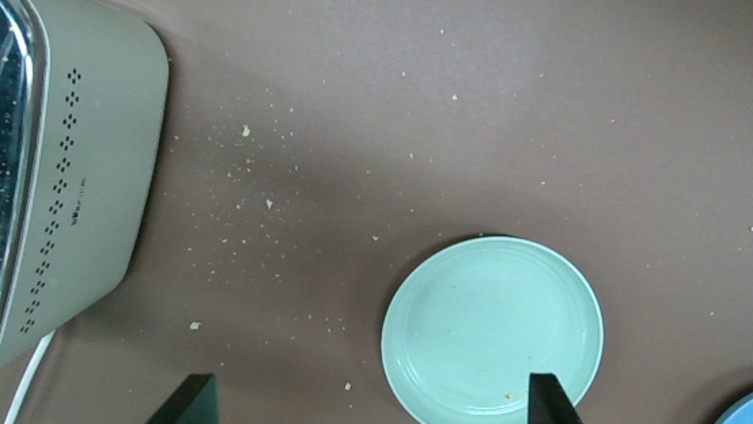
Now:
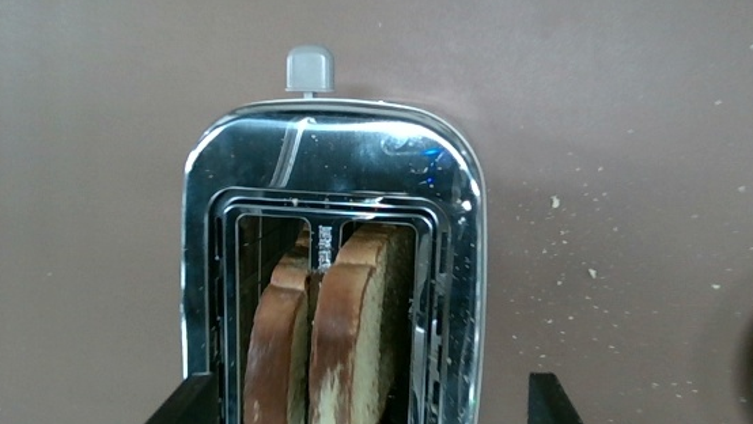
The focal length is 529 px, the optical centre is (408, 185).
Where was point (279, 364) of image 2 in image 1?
out of view
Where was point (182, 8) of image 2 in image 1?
out of view
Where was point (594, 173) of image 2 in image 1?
[286, 112]
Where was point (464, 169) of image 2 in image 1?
[14, 30]
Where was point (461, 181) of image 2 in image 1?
[9, 40]
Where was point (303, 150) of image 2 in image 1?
out of view
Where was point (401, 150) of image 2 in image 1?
out of view
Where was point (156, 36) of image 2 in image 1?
out of view
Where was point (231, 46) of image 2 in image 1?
out of view
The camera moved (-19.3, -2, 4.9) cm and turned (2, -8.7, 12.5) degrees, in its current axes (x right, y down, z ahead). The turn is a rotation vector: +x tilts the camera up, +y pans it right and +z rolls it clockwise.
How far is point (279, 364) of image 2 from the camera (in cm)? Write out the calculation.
In image 1: out of view, so can't triangulate
Depth ≈ 22.0 cm
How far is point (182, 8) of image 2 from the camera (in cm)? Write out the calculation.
In image 1: out of view, so can't triangulate
Depth ≈ 42.7 cm
